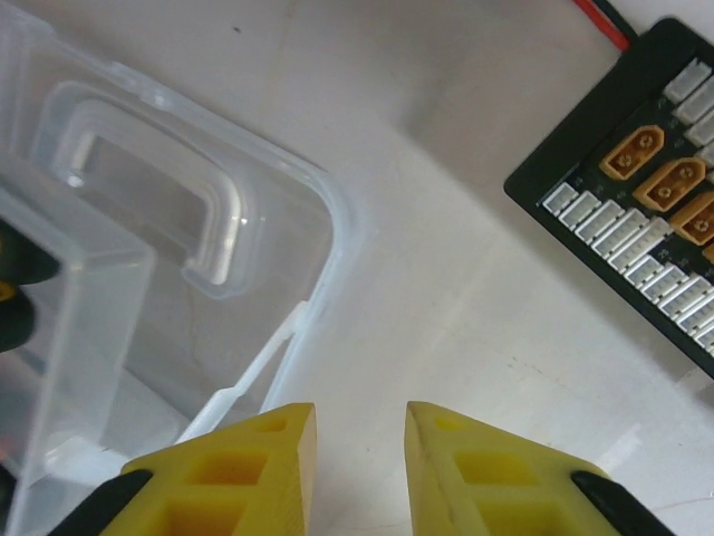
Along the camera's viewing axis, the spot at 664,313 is 140 millimetres out.
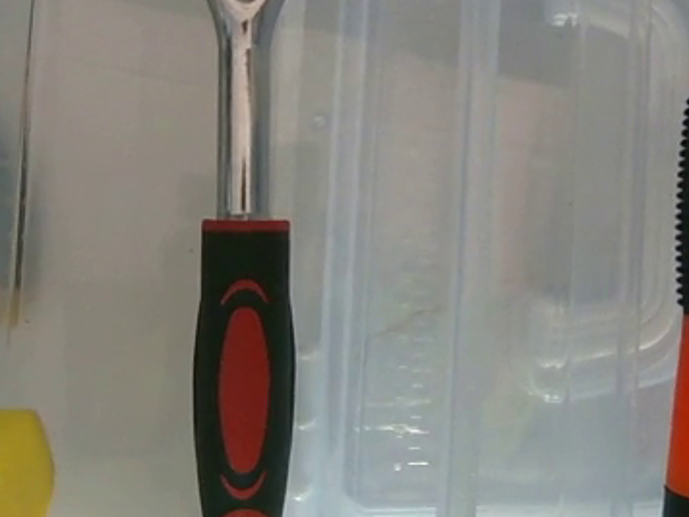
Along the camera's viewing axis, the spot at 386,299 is 244 millimetres out.
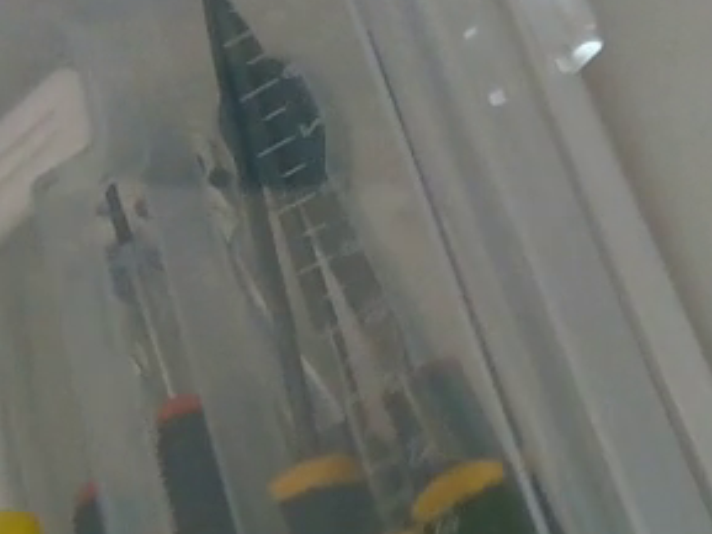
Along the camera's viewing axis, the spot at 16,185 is 188 millimetres out.
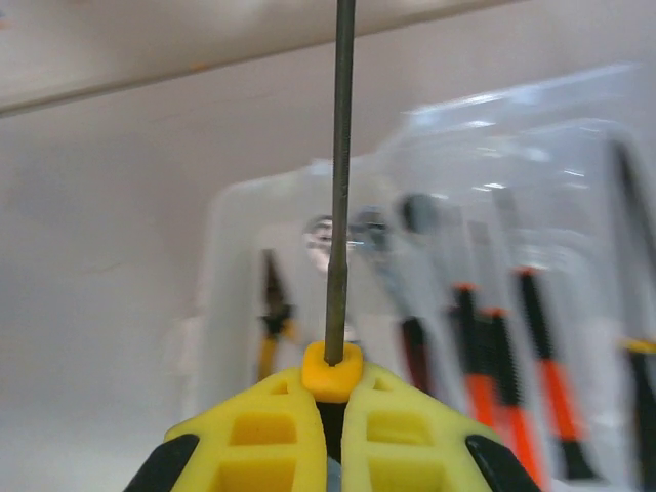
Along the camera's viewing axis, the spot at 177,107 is 545 millimetres out.
